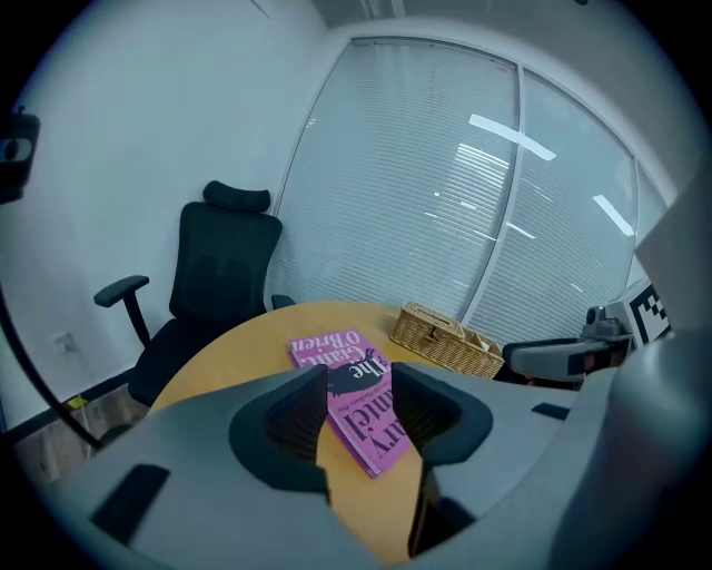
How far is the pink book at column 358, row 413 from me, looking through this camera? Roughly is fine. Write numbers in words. One hundred eighty-five millimetres.
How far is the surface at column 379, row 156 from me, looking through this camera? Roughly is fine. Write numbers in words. Six hundred twenty-nine millimetres.
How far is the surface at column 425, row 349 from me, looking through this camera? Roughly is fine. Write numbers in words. Three hundred ninety-two millimetres.
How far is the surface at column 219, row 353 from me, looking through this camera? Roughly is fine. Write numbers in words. Two hundred seventeen millimetres.
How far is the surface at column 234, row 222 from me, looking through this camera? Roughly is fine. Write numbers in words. Six hundred sixty-one millimetres.
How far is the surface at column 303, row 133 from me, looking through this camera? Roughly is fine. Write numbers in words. Six hundred ninety-one millimetres.
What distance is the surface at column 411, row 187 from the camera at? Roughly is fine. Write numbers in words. Six hundred twenty-six millimetres.
